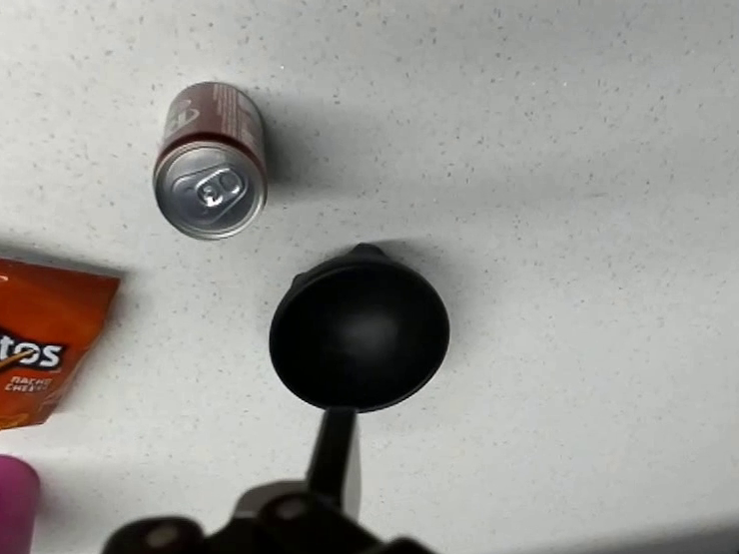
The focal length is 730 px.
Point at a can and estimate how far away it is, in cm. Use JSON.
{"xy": [209, 166], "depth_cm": 35.6}
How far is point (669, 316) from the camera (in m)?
0.602
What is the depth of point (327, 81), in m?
0.442
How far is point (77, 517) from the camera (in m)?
0.617
